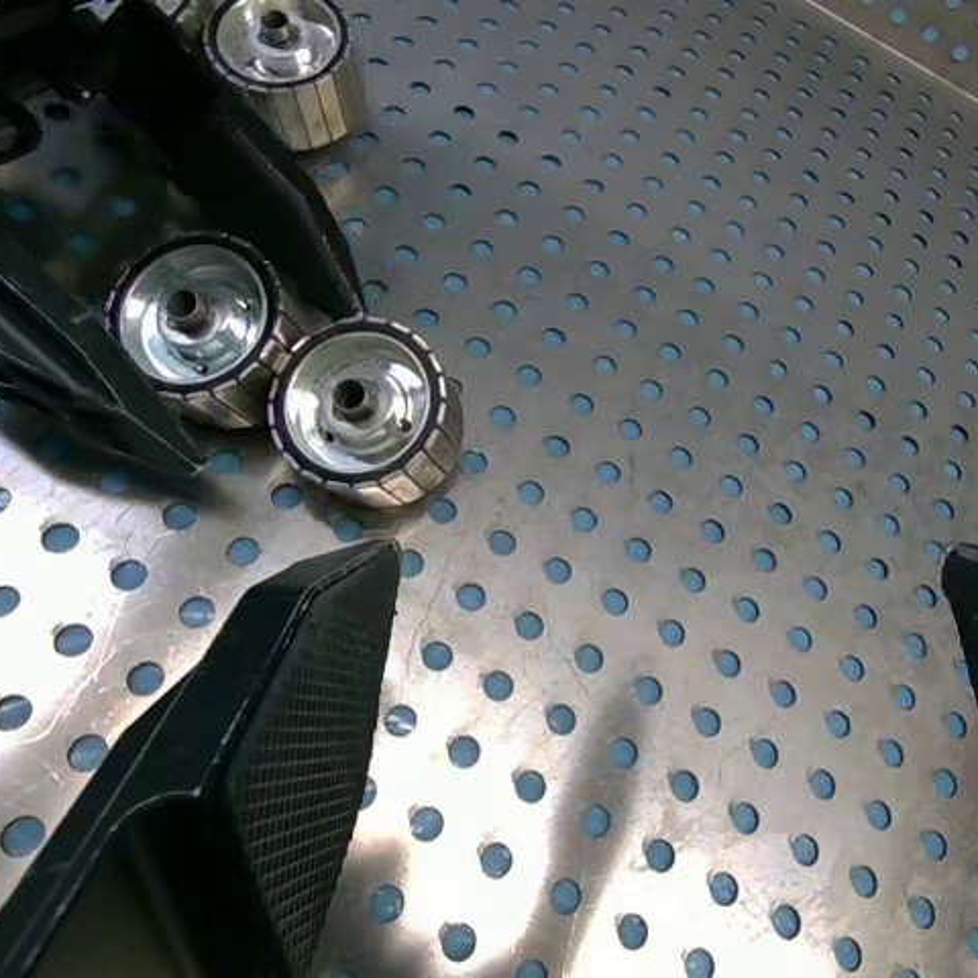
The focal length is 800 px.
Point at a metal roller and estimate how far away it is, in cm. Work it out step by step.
Position in the image: (367, 418)
Endpoints: (300, 345), (438, 483)
Size in the image = sqrt((438 - 300)**2 + (483 - 345)**2) = 195 px
True size ~ 4.3 cm
Depth = focal length * true size / size in the image = 800 * 4.3 / 195 = 17.6 cm
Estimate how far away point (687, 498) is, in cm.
21.8
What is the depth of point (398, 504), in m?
0.19
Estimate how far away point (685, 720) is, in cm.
19.2
